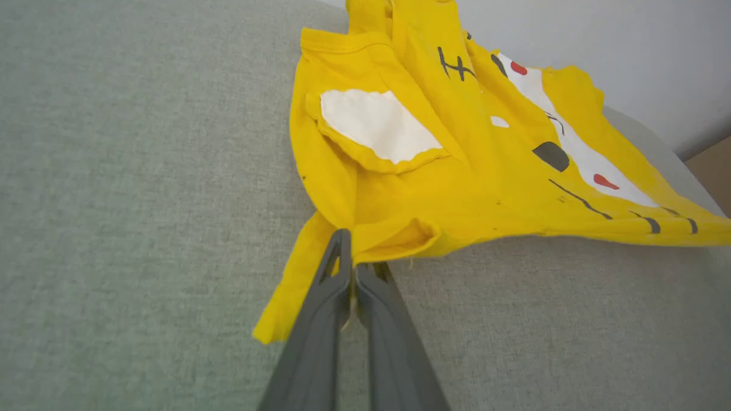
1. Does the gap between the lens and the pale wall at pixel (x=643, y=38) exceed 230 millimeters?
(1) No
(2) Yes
2
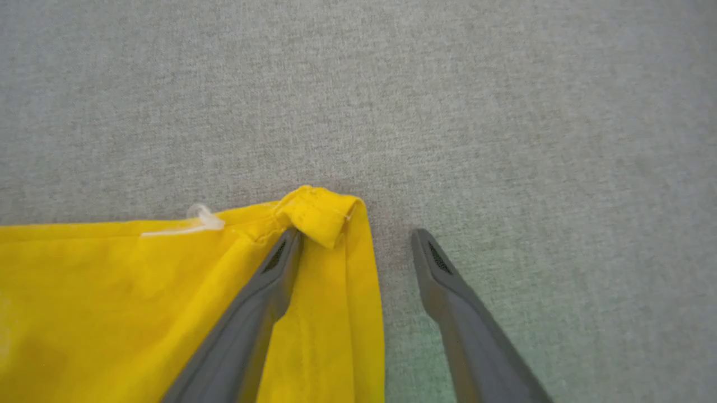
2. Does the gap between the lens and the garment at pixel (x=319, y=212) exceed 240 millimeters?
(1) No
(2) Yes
1
